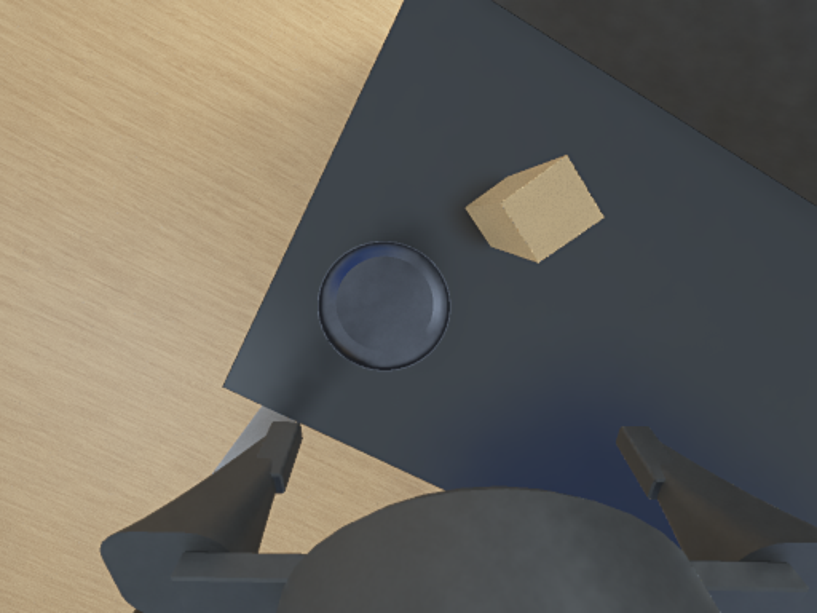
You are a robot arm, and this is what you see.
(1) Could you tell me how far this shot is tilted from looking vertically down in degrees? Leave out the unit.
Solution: 12
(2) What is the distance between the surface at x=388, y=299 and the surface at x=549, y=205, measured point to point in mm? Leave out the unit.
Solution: 294
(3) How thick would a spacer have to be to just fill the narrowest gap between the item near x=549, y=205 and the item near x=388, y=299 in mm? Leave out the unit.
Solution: 81
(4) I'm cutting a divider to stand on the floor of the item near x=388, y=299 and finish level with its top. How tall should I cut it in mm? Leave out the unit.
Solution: 22
